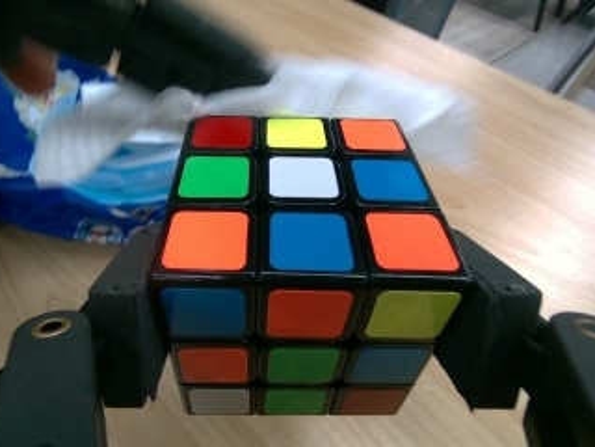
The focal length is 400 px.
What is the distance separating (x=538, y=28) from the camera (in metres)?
2.880

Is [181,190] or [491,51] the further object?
[491,51]

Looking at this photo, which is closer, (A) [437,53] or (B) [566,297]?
(B) [566,297]

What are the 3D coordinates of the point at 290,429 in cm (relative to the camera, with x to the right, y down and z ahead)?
(-0.3, 7.9, 15.5)

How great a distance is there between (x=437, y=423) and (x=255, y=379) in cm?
12.2

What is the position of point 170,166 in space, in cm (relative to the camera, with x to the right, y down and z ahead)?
(-6.9, -3.1, 21.4)

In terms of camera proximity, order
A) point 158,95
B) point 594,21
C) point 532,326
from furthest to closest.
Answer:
point 594,21 → point 158,95 → point 532,326

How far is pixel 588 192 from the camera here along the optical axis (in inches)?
12.34

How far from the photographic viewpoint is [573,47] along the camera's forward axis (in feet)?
8.974

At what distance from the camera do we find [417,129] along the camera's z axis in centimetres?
13.8

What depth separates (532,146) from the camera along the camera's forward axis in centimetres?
34.6

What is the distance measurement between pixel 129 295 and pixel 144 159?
17.0 cm

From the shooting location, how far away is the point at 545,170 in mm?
324

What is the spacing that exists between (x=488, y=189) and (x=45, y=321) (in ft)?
0.957

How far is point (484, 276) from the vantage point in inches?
2.71

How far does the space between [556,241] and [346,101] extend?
20.3 cm

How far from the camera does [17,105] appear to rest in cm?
19.8

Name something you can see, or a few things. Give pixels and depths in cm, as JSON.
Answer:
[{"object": "cube", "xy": [302, 246], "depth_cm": 6.6}]
